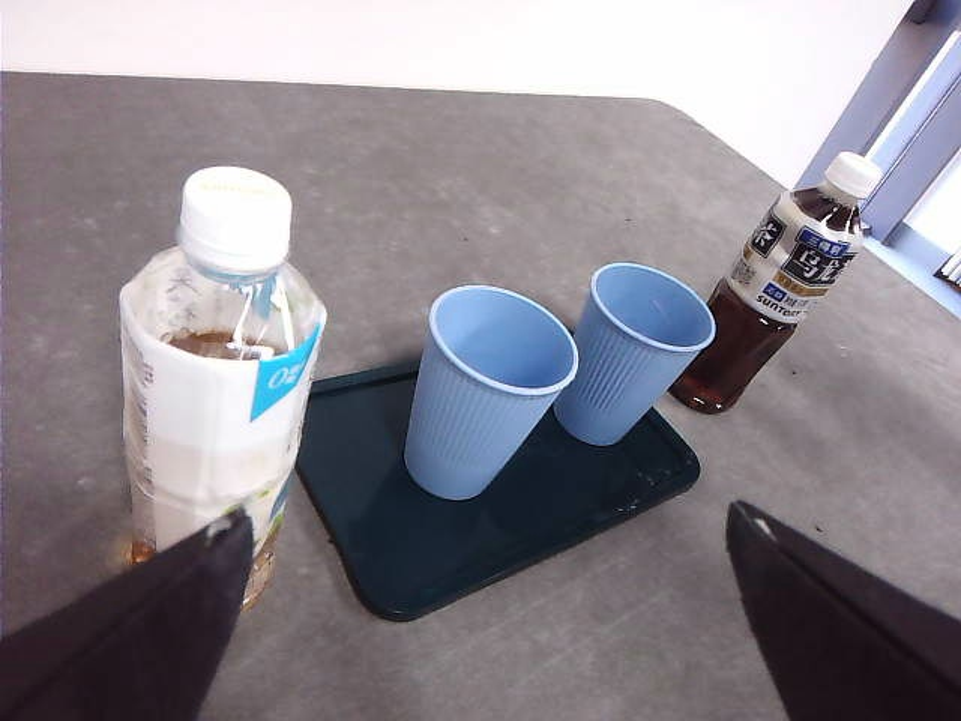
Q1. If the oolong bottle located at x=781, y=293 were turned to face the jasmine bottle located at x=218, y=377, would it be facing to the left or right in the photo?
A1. left

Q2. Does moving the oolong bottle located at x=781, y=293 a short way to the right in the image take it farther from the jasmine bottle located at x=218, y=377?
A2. yes

